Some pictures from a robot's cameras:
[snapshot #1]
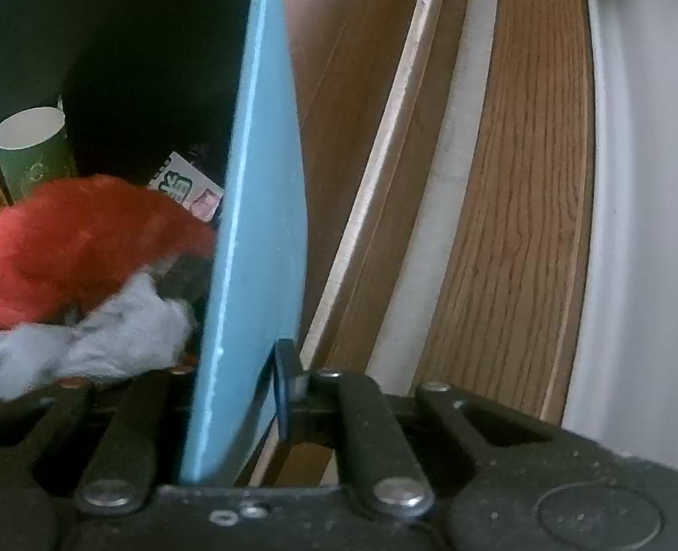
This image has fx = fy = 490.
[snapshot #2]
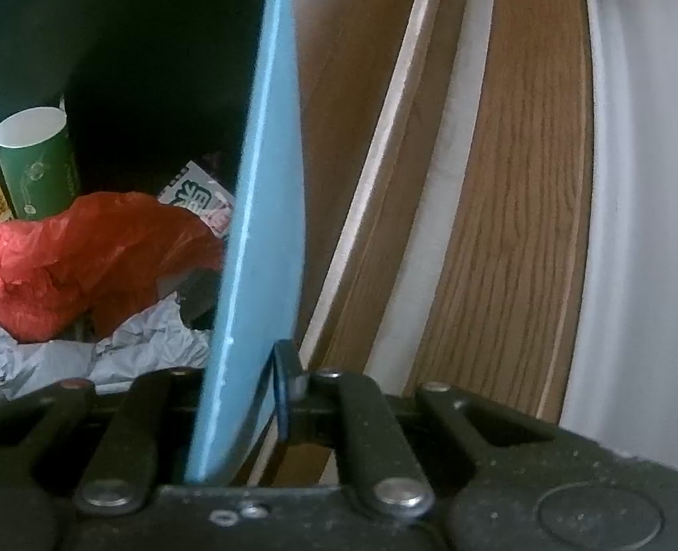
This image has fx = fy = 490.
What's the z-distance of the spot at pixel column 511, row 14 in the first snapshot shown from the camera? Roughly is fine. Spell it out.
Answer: Thirty-six centimetres.
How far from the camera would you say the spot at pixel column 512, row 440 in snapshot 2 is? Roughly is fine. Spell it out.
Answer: Eight centimetres.
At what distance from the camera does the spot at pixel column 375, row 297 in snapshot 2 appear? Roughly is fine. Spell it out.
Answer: Forty-three centimetres.
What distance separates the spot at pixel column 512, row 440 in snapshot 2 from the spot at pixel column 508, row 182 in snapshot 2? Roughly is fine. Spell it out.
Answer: Twenty-three centimetres.
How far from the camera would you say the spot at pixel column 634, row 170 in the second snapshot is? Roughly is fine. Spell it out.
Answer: Twenty-two centimetres.
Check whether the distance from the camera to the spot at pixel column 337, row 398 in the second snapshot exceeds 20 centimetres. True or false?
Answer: False.
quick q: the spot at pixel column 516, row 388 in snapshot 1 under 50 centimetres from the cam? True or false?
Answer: True.
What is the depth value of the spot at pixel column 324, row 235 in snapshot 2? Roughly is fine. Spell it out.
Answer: Forty-six centimetres.
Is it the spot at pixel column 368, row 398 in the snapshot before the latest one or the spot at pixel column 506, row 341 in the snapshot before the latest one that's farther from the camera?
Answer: The spot at pixel column 506, row 341 in the snapshot before the latest one.
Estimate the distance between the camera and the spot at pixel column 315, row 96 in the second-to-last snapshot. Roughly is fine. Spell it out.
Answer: Forty-seven centimetres.
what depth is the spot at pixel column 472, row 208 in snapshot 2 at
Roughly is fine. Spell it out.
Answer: Thirty centimetres.
